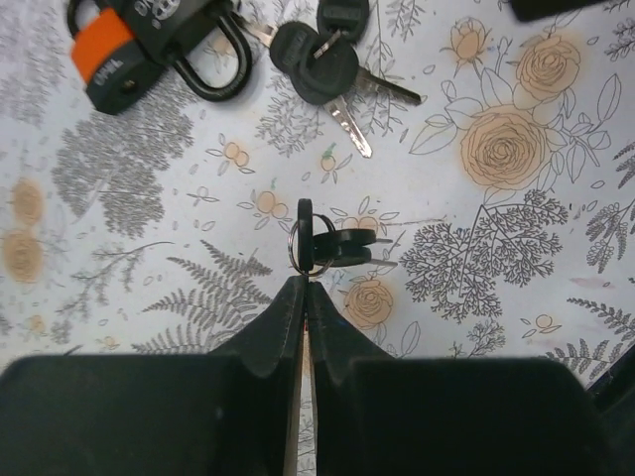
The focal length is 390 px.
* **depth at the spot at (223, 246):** 9.4 inches
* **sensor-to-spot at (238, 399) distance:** 1.3 inches
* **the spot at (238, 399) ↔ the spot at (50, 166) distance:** 11.7 inches
